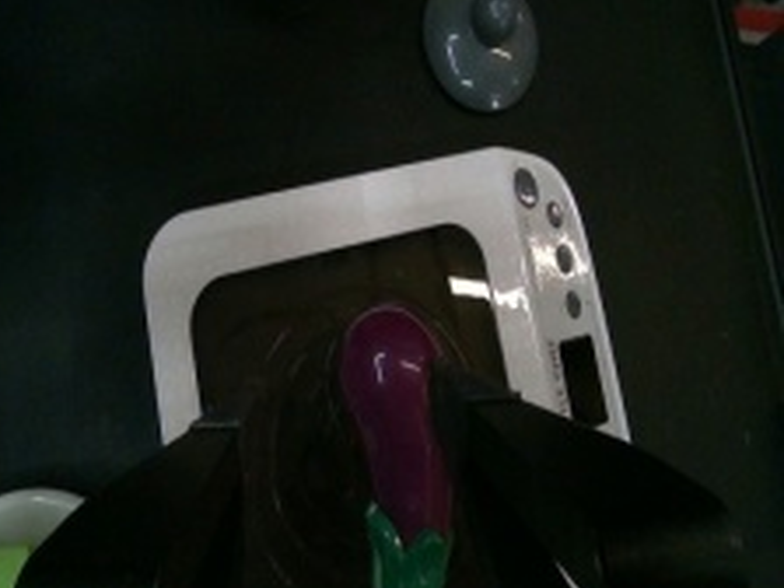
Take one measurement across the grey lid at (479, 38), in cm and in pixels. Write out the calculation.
True size: about 5.5 cm
Edges: (425, 38), (537, 38)
Size in pixels = 537 - 425 = 112 px
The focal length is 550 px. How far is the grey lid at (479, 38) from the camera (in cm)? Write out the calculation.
Depth = focal length * true size / size in pixels = 550 * 5.5 / 112 = 27.0 cm
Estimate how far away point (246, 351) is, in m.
0.200
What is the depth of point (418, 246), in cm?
21.7
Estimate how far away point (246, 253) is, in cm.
20.4
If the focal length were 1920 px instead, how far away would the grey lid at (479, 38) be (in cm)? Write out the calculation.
Depth = focal length * true size / size in pixels = 1920 * 5.5 / 112 = 94.3 cm
